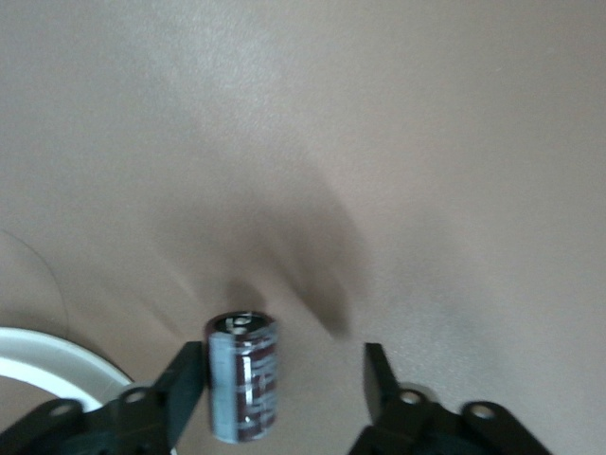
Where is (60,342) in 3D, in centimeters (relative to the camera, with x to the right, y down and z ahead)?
(-11.2, 5.0, 16.5)

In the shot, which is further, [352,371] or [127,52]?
[352,371]

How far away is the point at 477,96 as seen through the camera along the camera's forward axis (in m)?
0.159

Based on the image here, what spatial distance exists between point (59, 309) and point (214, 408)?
8.8cm

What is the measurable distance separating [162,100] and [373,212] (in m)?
0.103

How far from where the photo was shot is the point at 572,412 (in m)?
0.186

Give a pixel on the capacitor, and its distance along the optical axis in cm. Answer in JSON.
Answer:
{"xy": [242, 389], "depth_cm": 13.8}

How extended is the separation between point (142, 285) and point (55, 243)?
0.042 m

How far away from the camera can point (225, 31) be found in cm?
15.1

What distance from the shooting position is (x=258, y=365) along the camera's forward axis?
13.9 cm

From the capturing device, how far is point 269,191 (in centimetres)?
16.2

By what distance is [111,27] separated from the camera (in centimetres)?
14.9

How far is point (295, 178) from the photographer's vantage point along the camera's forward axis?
0.162 m

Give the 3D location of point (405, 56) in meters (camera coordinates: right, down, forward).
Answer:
(0.042, -0.075, 0.155)

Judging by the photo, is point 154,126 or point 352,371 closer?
point 154,126

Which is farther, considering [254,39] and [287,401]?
[287,401]

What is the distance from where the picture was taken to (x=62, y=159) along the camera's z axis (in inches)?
6.14

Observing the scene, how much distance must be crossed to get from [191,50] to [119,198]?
70 millimetres
